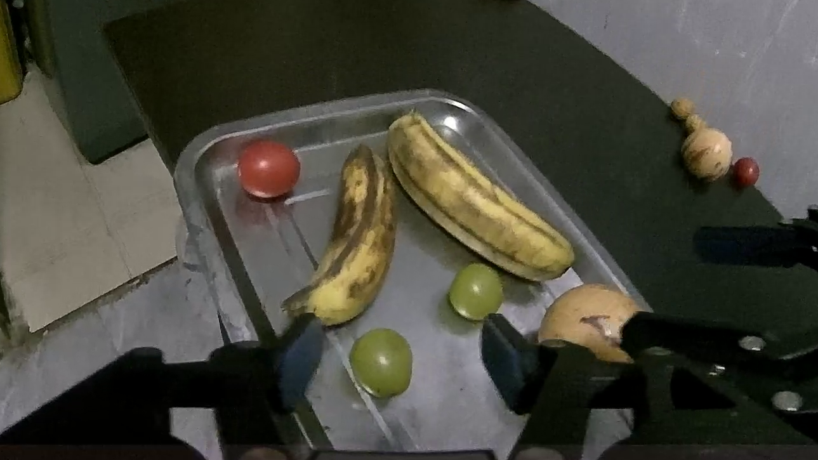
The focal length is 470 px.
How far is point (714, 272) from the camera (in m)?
0.301
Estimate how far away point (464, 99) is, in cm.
31.9
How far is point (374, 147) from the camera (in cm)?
28.5
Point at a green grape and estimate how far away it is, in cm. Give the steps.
Pixel: (381, 361)
Edges: (349, 363), (412, 363)
Apparent size = 412 - 349 = 63 px
Real size ≈ 2.5 cm
Depth = focal length × real size / apparent size = 470 × 2.5 / 63 = 18.7 cm
